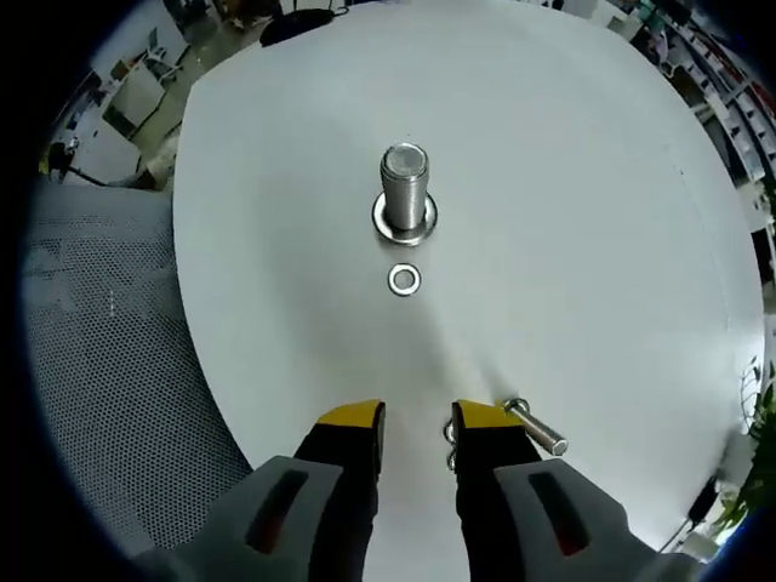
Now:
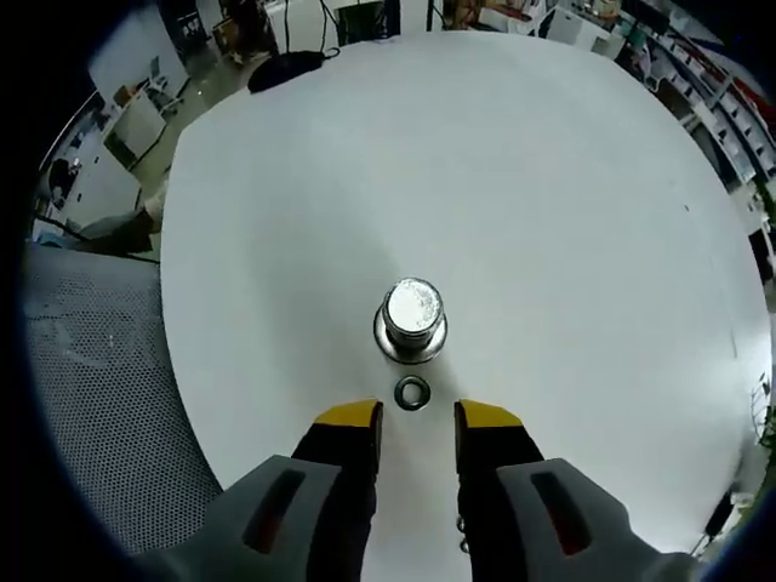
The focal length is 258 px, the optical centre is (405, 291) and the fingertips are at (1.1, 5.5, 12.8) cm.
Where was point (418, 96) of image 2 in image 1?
[423, 51]
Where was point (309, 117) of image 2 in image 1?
[318, 68]
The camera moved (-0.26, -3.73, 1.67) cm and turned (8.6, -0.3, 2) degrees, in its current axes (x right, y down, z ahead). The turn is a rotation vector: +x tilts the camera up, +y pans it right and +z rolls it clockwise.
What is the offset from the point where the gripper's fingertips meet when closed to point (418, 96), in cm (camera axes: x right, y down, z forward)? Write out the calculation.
In image 1: (423, 51)
Lens distortion: too large to triangulate
Depth ≈ 20.6 cm
Right of the camera ≈ 1.4 cm
Down from the camera ≈ -19.8 cm
From the fingertips = (right, down, depth) - fingertips = (1.4, -19.8, 20.6) - (1.1, 5.5, 12.8) = (0.3, -25.3, 7.8) cm
Is that point where the fingertips would close? no
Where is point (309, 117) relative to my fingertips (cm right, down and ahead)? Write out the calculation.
In image 1: (318, 68)
Lens distortion: too large to triangulate
Depth ≈ 20.0 cm
Right of the camera ≈ -9.5 cm
Down from the camera ≈ -17.4 cm
From the fingertips = (right, down, depth) - fingertips = (-9.5, -17.4, 20.0) - (1.1, 5.5, 12.8) = (-10.6, -22.9, 7.2) cm
Is that point where the fingertips would close? no
